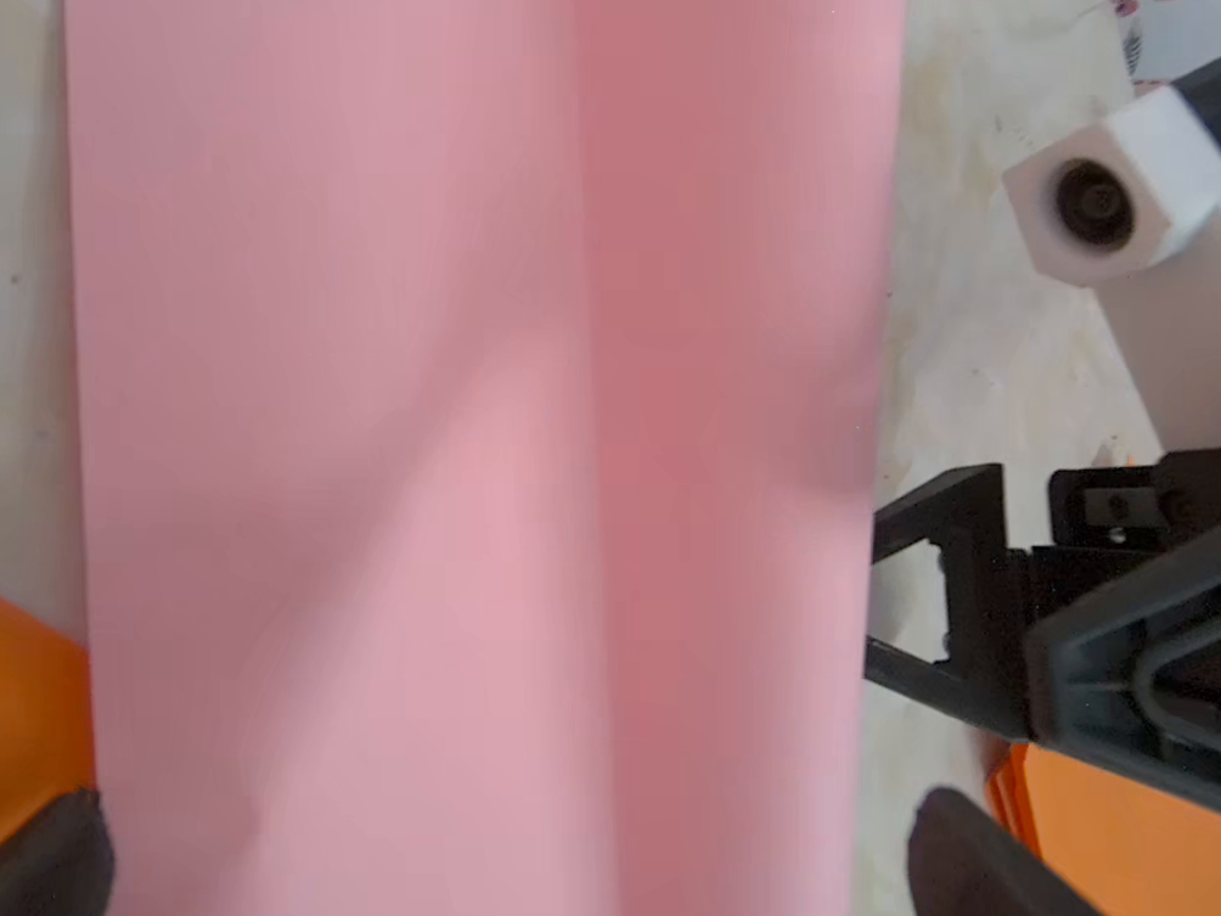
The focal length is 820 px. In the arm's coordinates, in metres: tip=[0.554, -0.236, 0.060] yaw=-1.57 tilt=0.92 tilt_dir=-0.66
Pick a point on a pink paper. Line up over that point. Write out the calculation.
Pink paper: pixel (478, 175)
Going straight down, the gripper lands at: (356, 777)
Error right in the image ~ 0.020 m
Error up in the image ~ 0.097 m
Image right, in the arm's axes = (cos(yaw), sin(yaw)) = (cos(-1.57), sin(-1.57)) = (0.001, -1.000)
Image up, in the arm's axes = (-sin(yaw), cos(yaw)) = (1.000, 0.001)
Move = error right * image right + error up * image up = 0.020 * (0.001, -1.000) + 0.097 * (1.000, 0.001) = (0.097, -0.020) m
New position = tip + move = (0.554, -0.236) + (0.097, -0.020) = (0.651, -0.256) m
Length of the move = sqrt(0.097**2 + (-0.020)**2) = 0.099 m
Already lined up (within 0.02 m)? 0.099 >= 0.02, so no
